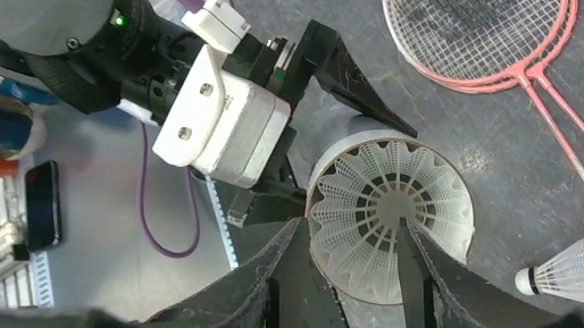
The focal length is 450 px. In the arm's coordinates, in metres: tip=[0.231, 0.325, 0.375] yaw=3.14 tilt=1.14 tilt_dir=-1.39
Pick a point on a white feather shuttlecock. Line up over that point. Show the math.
White feather shuttlecock: at (377, 183)
Spot straight below the gripper: (380, 236)
Error right in the image: about 0.001 m
Error up in the image: about 0.020 m
Image right, in the arm's axes = (cos(yaw), sin(yaw)) = (cos(3.14), sin(3.14)) = (-1.000, 0.002)
Image up, in the arm's axes = (-sin(yaw), cos(yaw)) = (-0.002, -1.000)
Move = error right * image right + error up * image up = 0.001 * (-1.000, 0.002) + 0.020 * (-0.002, -1.000) = (-0.001, -0.020) m
Goal = tip + move = (0.231, 0.325) + (-0.001, -0.020) = (0.230, 0.305) m
Length of the move = sqrt((-0.001)^2 + (-0.020)^2) = 0.02002 m
Lined up before the move (within 0.02 m)? 0.02002 >= 0.02, so no
